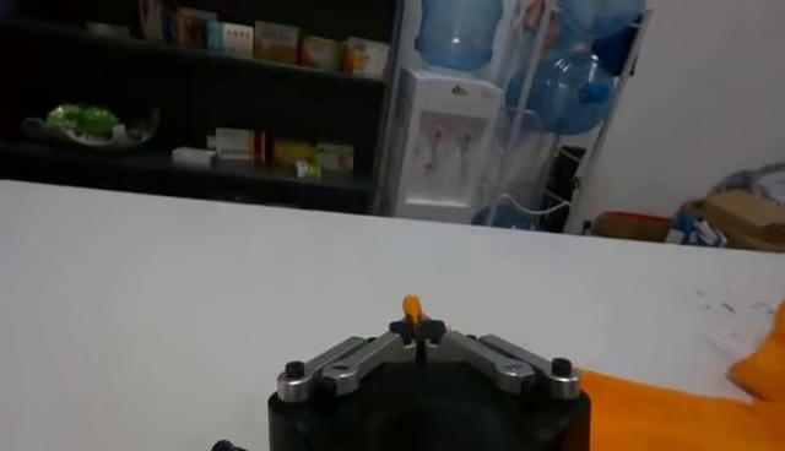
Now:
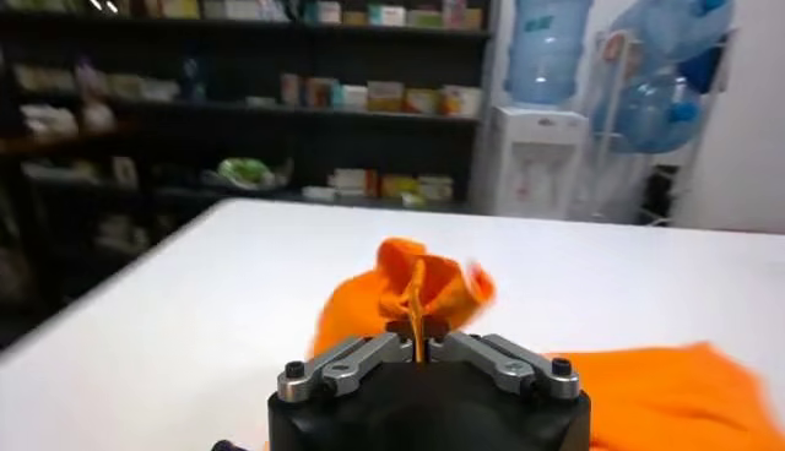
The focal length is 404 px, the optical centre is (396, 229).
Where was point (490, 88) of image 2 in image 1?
[398, 45]
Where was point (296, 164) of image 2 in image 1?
[162, 119]
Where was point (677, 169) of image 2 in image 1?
[584, 152]
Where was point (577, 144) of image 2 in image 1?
[489, 118]
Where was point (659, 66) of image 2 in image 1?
[576, 41]
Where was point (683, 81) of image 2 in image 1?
[597, 60]
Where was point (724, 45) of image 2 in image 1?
[638, 27]
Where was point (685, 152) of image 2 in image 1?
[592, 135]
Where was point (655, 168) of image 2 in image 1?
[562, 149]
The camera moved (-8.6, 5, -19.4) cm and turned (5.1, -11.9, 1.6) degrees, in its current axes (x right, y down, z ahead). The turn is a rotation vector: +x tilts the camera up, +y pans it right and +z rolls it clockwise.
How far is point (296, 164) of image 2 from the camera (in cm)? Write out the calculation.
In image 1: (162, 119)
Lens distortion: small
Corrected for the turn = (162, 119) rotated by (-5.1, 11.9, -1.6) degrees = (264, 170)
Disparity in x = 264 − 296 = -32 px
Pixels from centre = 264 − 396 = -132 px
Depth = (focal length × move right − pixels from centre × move ahead) / disparity = (404 × (-8.6) − (-132) × (-19.4)) / (-32) = (-3474.4 − 2560.8) / (-32) = -6035.2 / (-32) = 188.6 cm
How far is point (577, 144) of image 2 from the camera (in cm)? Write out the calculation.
In image 1: (489, 118)
Lens distortion: small
Corrected for the turn = (489, 118) rotated by (-5.1, 11.9, -1.6) degrees = (577, 146)
Disparity in y = 146 − 144 = 2 px, too small to triangulate
Estimated depth ≈ 149.2 cm
